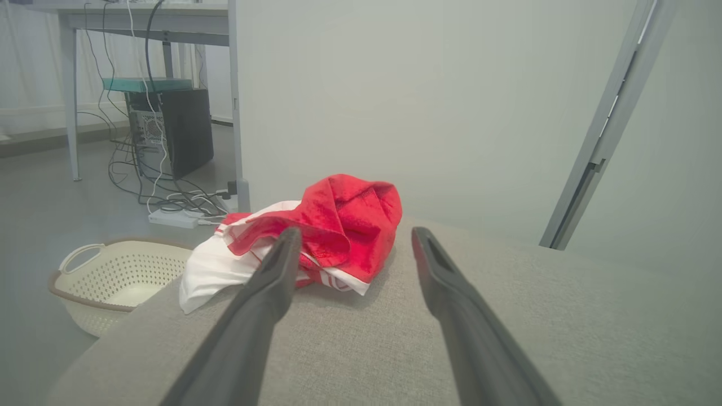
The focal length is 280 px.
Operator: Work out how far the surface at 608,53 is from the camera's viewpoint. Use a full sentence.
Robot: The distance between the camera and the surface at 608,53 comes out to 22.7 inches.
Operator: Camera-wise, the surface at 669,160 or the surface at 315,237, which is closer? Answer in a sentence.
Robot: Between the surface at 669,160 and the surface at 315,237, the one that comes first in depth is the surface at 315,237.
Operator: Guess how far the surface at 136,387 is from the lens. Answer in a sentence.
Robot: Seen from the camera, the surface at 136,387 lies at a depth of 8.1 inches.
